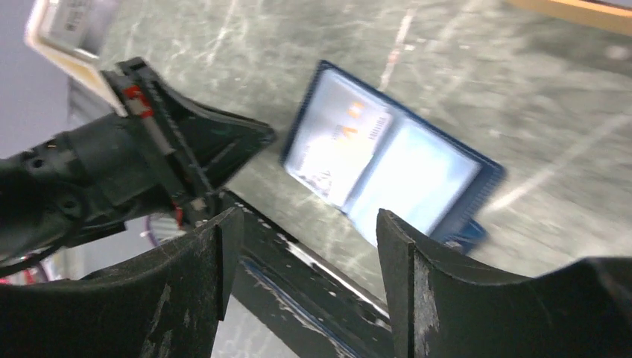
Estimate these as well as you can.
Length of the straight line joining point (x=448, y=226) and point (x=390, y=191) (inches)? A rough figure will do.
approx. 2in
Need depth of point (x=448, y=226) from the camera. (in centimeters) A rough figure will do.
approx. 22cm
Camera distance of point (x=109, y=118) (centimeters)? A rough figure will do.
approx. 21cm
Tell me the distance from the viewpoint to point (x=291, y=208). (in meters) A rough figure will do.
approx. 0.32m
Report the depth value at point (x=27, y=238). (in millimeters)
approx. 190mm
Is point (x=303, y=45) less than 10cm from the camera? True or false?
false
